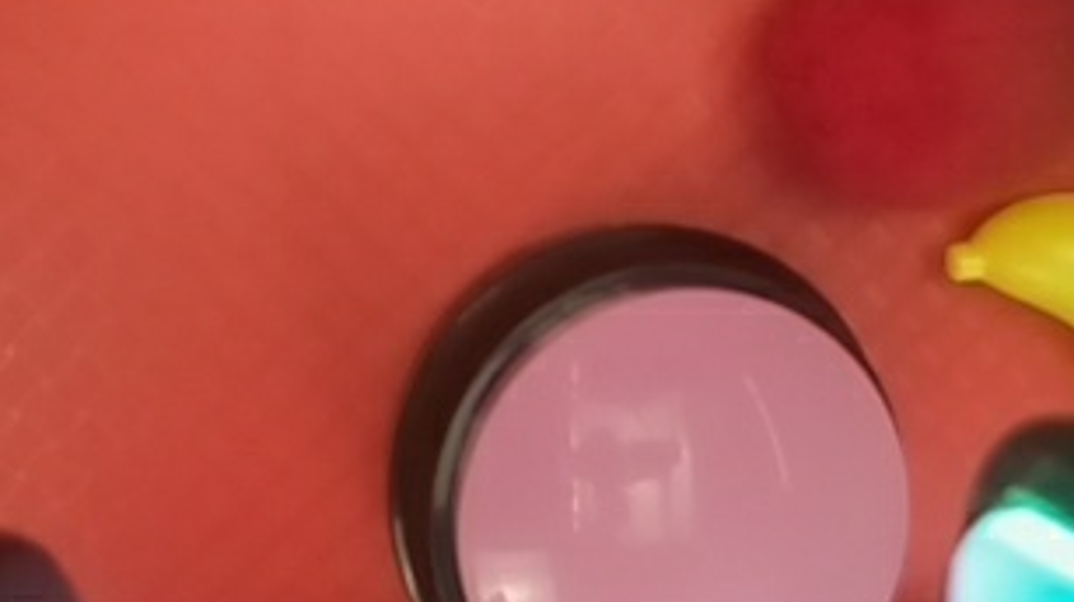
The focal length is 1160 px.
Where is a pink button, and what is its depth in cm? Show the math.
Pixel: (669, 509)
Endpoints: (393, 488), (907, 488)
Span in the image = 907 - 393 = 514 px
Real span ≈ 8.0 cm
Depth = focal length × real span / span in the image = 1160 × 8.0 / 514 = 18.1 cm
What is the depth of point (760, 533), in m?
0.17
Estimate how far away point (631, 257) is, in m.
0.18
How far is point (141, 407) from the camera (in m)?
0.20
